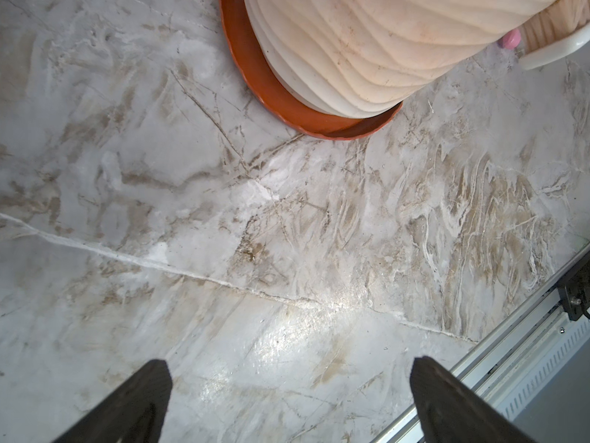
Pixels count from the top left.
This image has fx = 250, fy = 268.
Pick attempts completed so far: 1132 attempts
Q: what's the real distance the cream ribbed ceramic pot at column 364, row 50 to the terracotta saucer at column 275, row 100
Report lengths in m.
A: 0.101m
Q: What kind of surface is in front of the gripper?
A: It's a shiny, marble-patterned surface in grey, white and brown.
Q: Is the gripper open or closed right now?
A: It's open.
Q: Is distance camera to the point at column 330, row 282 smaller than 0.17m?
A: no
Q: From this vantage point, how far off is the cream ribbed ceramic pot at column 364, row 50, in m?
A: 0.163m
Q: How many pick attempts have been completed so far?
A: So far, 1132 attempts have been completed.
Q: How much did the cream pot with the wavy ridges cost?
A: Can't tell from the photo.
